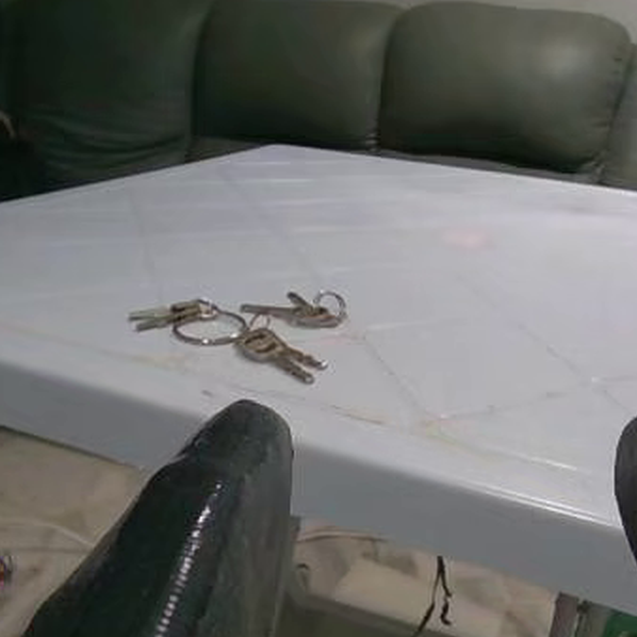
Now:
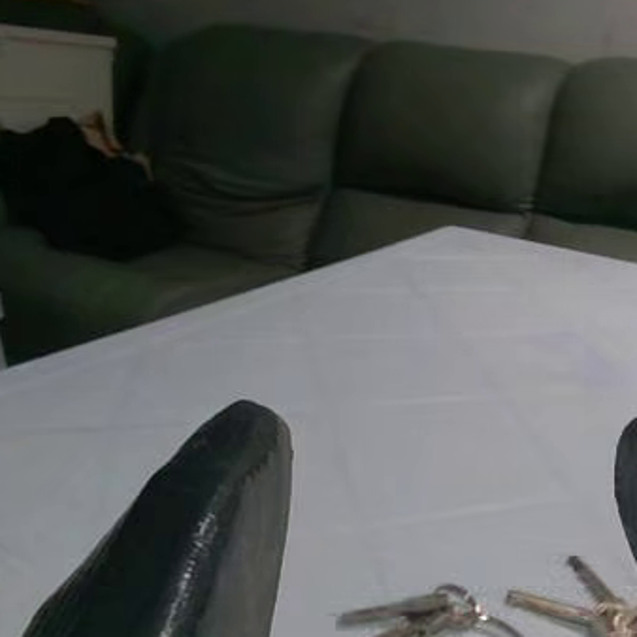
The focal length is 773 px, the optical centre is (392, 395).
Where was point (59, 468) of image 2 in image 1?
out of view
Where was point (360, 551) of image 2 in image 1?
[151, 295]
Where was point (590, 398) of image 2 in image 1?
[346, 233]
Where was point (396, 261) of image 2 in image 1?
[223, 167]
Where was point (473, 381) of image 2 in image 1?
[260, 227]
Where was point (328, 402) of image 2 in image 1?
[145, 238]
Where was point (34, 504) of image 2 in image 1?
out of view
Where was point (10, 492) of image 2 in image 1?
out of view
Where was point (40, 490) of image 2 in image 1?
out of view
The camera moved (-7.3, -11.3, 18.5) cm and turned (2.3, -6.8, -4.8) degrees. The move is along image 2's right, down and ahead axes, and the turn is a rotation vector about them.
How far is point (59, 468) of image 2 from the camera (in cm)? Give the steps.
In image 1: out of view, so can't triangulate
Estimated depth ~ 33.9 cm
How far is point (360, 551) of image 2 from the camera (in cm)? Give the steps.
In image 1: (151, 295)
Lens distortion: small
With the camera's turn undone = (151, 295) rotated by (-2.3, 6.8, 4.8) degrees = (257, 313)
Parallax in y = 313 - 551 = -238 px
Pixels from centre = 313 - 395 = -82 px
Depth = (focal length * move down - pixels from centre * move ahead) / parallax = (773 * (-11.3) - (-82) * 18.5) / (-238) = (-8734.9 - (-1517)) / (-238) = -7217.9 / (-238) = 30.3 cm
